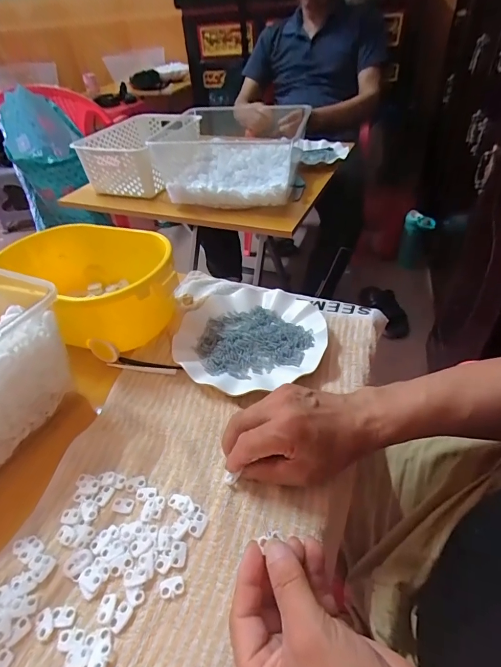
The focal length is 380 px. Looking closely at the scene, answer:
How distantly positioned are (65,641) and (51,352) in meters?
0.237

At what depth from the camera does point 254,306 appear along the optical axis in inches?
20.54

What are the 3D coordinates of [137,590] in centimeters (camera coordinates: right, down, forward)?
(-8.6, 19.6, 28.9)

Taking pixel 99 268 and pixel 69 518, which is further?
pixel 99 268

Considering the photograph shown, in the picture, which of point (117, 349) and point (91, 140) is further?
point (91, 140)

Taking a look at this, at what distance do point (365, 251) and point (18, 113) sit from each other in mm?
1296

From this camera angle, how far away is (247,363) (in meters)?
0.454

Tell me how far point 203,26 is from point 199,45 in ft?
0.255

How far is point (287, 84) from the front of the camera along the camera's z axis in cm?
135.4

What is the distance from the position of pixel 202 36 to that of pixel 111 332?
5.295 ft

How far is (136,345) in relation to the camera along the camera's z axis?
0.483 meters

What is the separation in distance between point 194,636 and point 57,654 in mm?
97

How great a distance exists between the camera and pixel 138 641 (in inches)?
10.55

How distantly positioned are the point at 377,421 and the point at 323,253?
1.288 meters

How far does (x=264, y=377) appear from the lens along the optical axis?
0.435 m

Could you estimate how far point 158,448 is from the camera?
1.286ft

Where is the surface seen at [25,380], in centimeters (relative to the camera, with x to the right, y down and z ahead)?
(-21.4, 4.5, 36.2)

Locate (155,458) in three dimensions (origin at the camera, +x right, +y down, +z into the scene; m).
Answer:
(-0.097, 0.128, 0.387)

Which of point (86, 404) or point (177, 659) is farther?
point (86, 404)

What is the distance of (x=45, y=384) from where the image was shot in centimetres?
38.9

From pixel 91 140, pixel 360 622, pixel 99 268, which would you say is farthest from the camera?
pixel 91 140

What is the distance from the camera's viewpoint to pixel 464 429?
0.346 metres

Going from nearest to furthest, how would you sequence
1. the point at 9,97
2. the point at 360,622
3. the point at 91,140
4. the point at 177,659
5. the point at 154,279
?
the point at 177,659
the point at 360,622
the point at 154,279
the point at 91,140
the point at 9,97
